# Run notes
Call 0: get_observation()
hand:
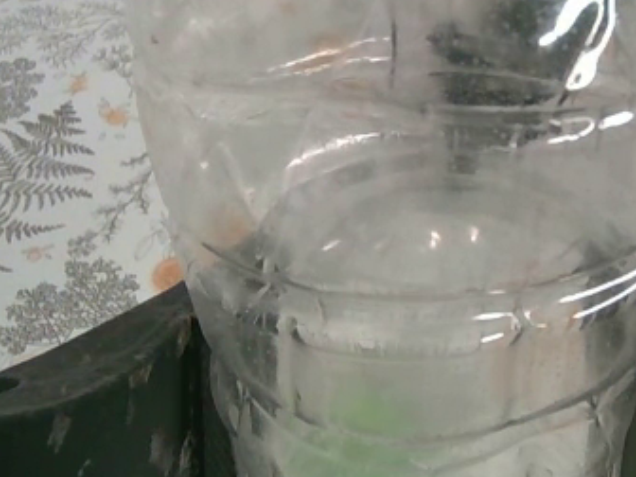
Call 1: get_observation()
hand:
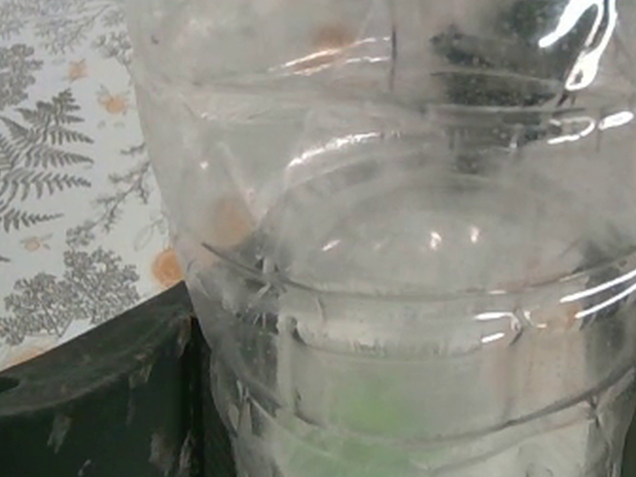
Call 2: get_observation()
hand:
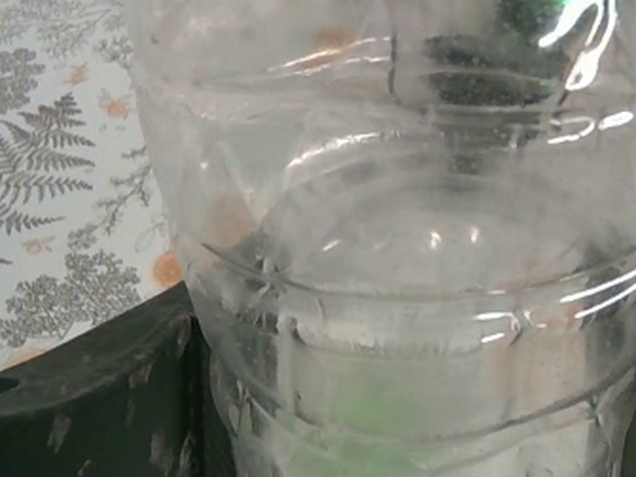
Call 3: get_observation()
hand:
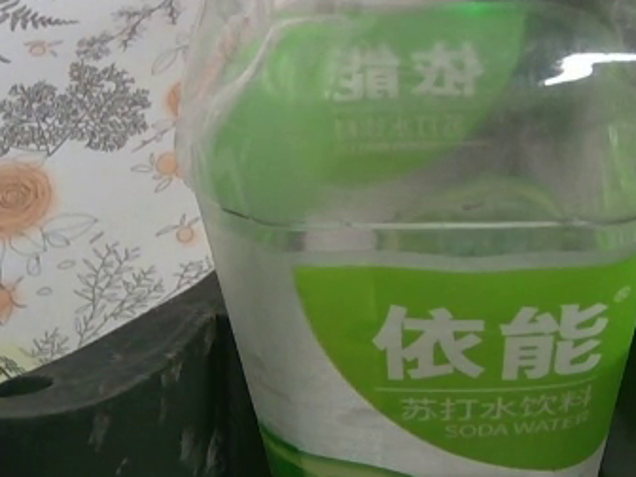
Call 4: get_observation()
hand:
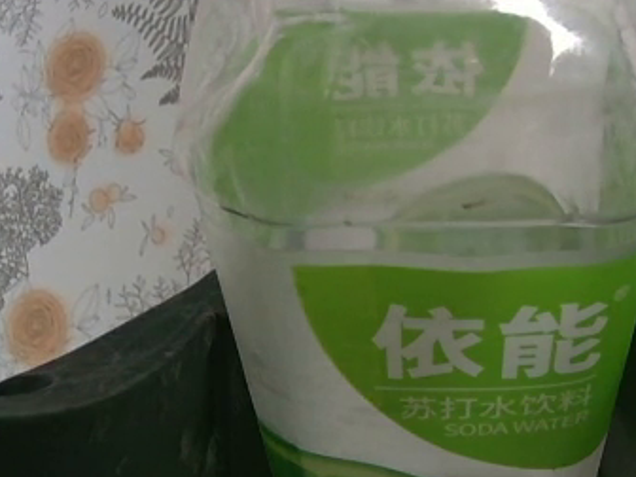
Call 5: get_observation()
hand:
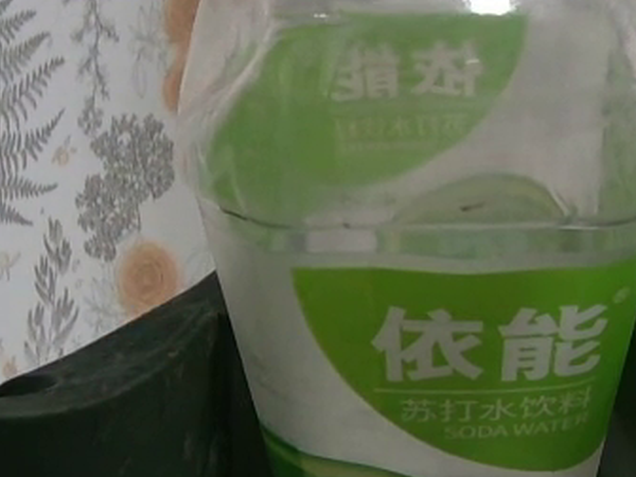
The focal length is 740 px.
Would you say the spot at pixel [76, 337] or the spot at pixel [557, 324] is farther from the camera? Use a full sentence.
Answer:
Ranking the spot at pixel [76, 337] and the spot at pixel [557, 324] by depth, the farther comes out as the spot at pixel [76, 337].
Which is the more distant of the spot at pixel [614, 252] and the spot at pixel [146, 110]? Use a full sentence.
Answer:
Ranking the spot at pixel [614, 252] and the spot at pixel [146, 110] by depth, the farther comes out as the spot at pixel [146, 110].
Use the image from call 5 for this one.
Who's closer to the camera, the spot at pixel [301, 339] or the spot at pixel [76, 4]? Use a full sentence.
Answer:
Out of the spot at pixel [301, 339] and the spot at pixel [76, 4], closest to the camera is the spot at pixel [301, 339].
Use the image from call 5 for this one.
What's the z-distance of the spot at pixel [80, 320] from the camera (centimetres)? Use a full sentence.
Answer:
The spot at pixel [80, 320] appears at a camera distance of 44.4 centimeters.
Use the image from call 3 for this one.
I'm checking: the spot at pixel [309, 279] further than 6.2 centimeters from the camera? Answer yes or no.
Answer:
Yes.
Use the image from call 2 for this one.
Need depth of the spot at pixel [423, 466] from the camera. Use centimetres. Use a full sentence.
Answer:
Relative to the camera, the spot at pixel [423, 466] sits at a depth of 10.8 centimeters.
